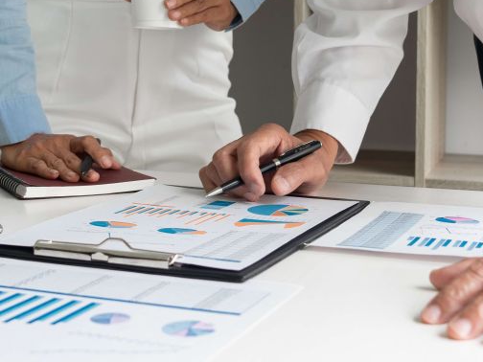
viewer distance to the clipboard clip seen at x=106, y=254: 51 inches.
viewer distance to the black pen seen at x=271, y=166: 61 inches.
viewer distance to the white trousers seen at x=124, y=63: 80 inches.
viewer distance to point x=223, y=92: 85 inches.
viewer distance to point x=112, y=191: 63 inches.
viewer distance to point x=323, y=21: 71 inches.
